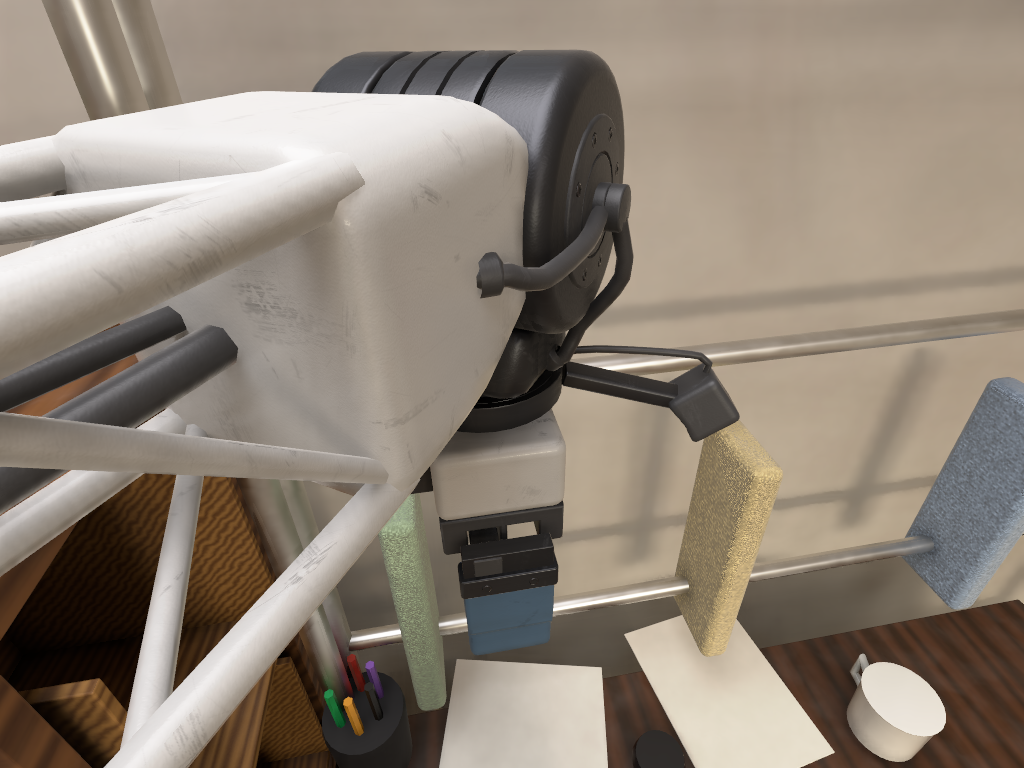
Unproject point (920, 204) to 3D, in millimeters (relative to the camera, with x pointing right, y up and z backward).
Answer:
(555, 244, -745)

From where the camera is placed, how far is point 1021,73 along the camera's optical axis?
0.671 metres

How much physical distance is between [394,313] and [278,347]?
0.028 m

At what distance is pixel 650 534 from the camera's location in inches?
40.34

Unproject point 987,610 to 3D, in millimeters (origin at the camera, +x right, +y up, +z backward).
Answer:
(839, -400, -967)

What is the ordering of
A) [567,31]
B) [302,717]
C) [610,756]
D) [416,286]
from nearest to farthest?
[416,286] → [567,31] → [610,756] → [302,717]

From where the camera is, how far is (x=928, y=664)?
89.0 cm

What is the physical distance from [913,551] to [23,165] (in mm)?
1083

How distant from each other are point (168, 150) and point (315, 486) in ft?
2.608

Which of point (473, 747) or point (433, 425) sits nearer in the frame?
point (433, 425)

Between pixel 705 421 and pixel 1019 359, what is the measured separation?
1.054 meters

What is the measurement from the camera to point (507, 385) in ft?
0.659

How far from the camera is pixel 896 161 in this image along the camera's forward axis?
0.705 m

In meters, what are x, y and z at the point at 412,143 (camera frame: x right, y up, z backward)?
(-0.019, 0.045, -0.103)

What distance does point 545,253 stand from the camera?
156mm

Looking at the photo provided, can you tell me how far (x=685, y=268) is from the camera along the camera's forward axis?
736 millimetres

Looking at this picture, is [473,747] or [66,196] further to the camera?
[473,747]

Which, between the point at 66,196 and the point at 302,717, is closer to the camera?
the point at 66,196

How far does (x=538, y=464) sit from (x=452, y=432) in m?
0.084

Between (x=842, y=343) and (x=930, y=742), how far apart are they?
2.112 feet

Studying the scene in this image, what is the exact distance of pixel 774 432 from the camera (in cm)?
93.5

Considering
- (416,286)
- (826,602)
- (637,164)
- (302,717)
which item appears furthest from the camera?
(826,602)

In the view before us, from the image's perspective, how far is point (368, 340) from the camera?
10.0 cm
